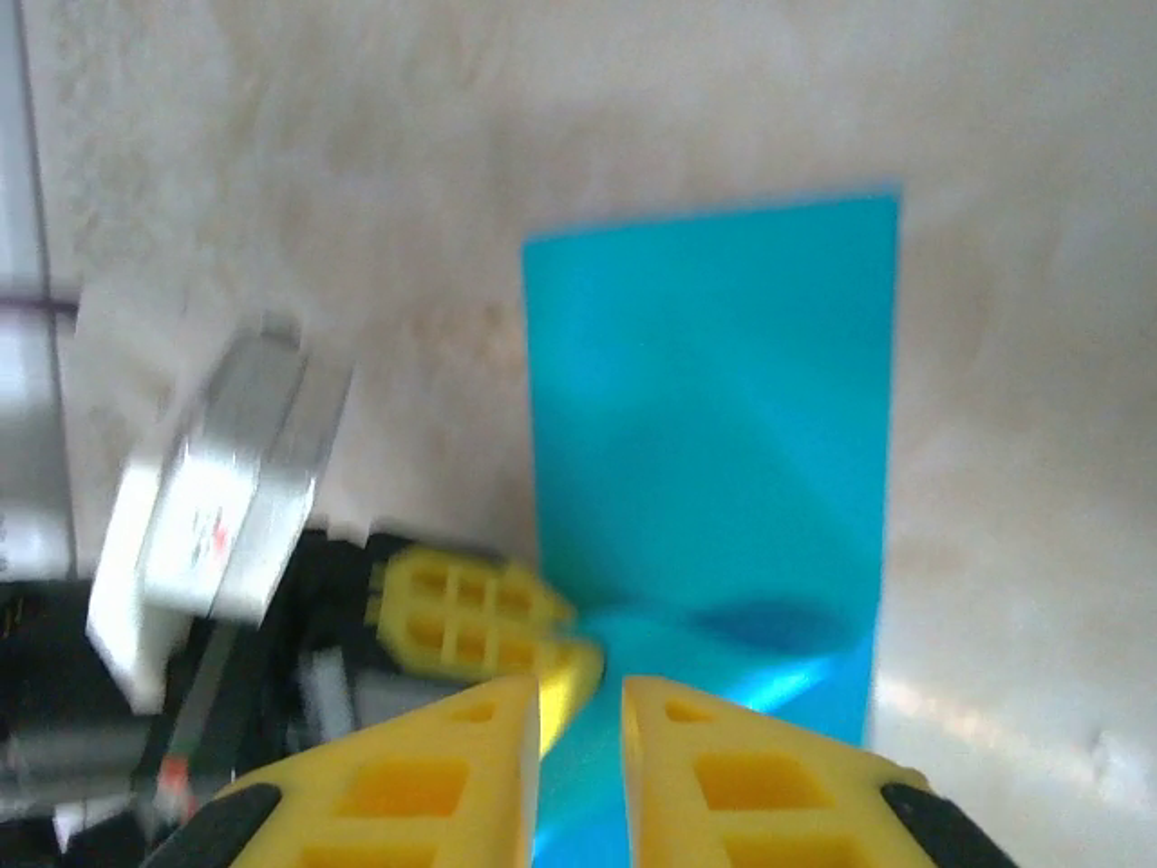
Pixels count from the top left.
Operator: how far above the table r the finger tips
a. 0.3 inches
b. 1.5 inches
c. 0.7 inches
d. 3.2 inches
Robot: d. 3.2 inches
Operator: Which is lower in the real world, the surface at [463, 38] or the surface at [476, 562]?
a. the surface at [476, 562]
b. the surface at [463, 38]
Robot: b. the surface at [463, 38]
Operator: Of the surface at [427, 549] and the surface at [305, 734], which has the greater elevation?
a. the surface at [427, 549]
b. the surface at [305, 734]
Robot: b. the surface at [305, 734]
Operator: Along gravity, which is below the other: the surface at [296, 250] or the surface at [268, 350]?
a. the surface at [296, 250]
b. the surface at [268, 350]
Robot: a. the surface at [296, 250]
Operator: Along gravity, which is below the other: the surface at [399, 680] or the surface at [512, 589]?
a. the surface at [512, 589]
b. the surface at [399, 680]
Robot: a. the surface at [512, 589]
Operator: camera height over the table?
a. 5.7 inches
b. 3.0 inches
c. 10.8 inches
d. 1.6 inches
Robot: a. 5.7 inches
